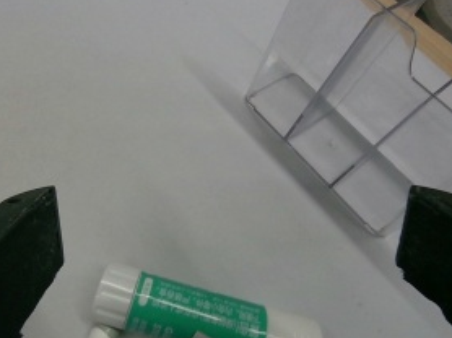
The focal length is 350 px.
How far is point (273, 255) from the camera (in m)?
0.19
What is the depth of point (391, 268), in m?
0.20
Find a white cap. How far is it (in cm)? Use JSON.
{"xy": [114, 296], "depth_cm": 14.1}
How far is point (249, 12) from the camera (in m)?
0.30
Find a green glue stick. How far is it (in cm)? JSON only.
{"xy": [247, 333], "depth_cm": 14.4}
